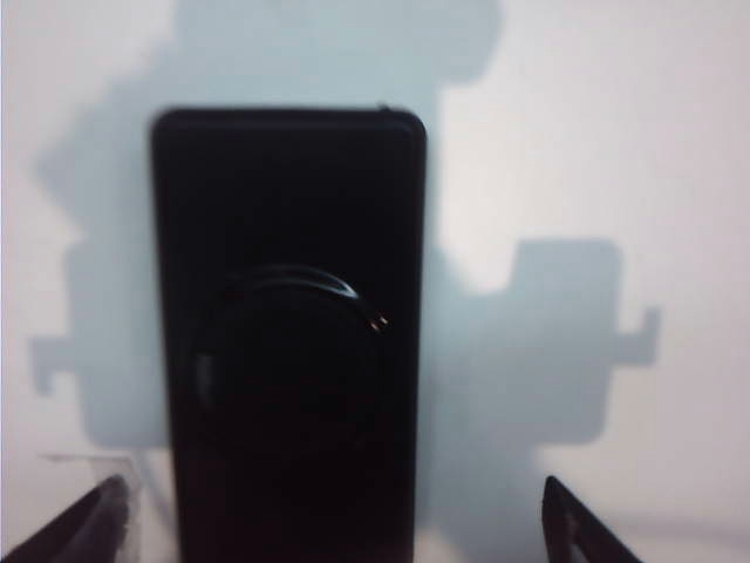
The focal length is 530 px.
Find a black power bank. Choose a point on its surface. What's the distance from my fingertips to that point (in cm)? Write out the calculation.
Where the fingertips would meet: pixel (331, 487), depth ≈ 9.6 cm
Black power bank: pixel (290, 208), depth ≈ 13.4 cm
Ahead = object depth − fingertip depth = 13.4 − 9.6 = 3.8 cm
Right of the fingertips ≈ -1.4 cm
Down from the fingertips ≈ -5.5 cm
Distance = √(ahead² + right² + down²) = √(3.8² + (-1.4)² + (-5.5)²) = 6.8 cm
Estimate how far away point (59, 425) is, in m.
0.164
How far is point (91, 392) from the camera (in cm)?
16.2
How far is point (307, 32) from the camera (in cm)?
14.1
